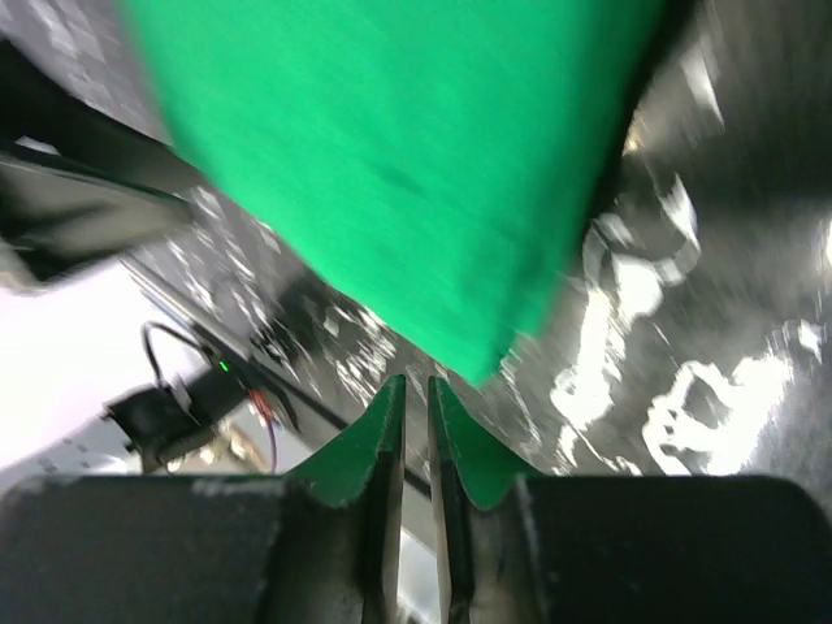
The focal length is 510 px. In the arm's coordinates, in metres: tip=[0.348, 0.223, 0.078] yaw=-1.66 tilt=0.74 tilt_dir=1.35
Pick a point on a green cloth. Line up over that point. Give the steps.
Green cloth: pixel (420, 142)
Spot straight below the gripper: (493, 315)
Offset right in the image ≈ -0.027 m
Offset up in the image ≈ 0.054 m
Image right, in the arm's axes = (cos(yaw), sin(yaw)) = (cos(-1.66), sin(-1.66)) = (-0.089, -0.996)
Image up, in the arm's axes = (-sin(yaw), cos(yaw)) = (0.996, -0.089)
Move = offset right · image right + offset up · image up = -0.027 · (-0.089, -0.996) + 0.054 · (0.996, -0.089) = (0.056, 0.022) m
Target = tip + move = (0.348, 0.223) + (0.056, 0.022) = (0.404, 0.245) m
Distance to move = √(0.056² + 0.022²) = 0.060 m
Lined up already (within 0.02 m)? 0.060 ≥ 0.02, so no
